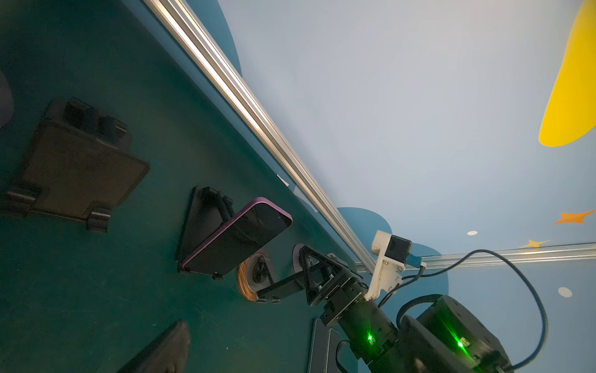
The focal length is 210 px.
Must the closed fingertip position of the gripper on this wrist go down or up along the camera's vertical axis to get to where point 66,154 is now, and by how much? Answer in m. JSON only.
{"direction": "up", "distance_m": 0.088}

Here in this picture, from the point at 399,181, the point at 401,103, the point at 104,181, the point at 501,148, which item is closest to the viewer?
the point at 104,181

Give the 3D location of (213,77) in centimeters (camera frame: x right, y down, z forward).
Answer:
(-11.8, -17.7, 30.6)

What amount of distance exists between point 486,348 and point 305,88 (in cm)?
38.4

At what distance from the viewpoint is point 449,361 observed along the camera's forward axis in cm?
6.6

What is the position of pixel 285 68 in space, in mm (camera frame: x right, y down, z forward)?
(-13, -208, 335)

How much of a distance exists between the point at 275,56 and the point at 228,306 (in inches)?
14.87

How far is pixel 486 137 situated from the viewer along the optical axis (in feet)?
1.25

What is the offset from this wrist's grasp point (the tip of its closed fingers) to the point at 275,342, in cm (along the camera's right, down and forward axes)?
(-3.5, 19.8, 32.0)

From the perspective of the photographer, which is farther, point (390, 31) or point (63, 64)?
point (390, 31)

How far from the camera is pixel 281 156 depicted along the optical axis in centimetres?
42.4

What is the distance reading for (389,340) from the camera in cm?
23.9

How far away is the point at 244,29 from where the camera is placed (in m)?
0.30

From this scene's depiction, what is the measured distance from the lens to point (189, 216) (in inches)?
12.06

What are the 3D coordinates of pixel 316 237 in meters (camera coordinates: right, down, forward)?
(0.070, 0.087, 0.639)

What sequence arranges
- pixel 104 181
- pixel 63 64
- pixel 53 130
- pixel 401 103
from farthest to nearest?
1. pixel 401 103
2. pixel 63 64
3. pixel 104 181
4. pixel 53 130

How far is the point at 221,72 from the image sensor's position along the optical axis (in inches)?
12.01

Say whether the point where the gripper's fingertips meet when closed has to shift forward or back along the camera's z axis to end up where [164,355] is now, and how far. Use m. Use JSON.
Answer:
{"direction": "back", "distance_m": 0.019}

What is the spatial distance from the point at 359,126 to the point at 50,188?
0.42 m

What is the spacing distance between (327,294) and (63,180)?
27.6cm

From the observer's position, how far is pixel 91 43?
0.826ft

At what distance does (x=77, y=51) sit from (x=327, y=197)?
0.47 m

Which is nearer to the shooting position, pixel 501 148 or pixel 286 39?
pixel 286 39

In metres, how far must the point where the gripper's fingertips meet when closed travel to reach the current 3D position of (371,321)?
0.20

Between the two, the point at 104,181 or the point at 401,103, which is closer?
the point at 104,181

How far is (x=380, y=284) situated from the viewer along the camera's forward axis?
0.28 meters

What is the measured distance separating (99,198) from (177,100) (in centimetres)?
20.3
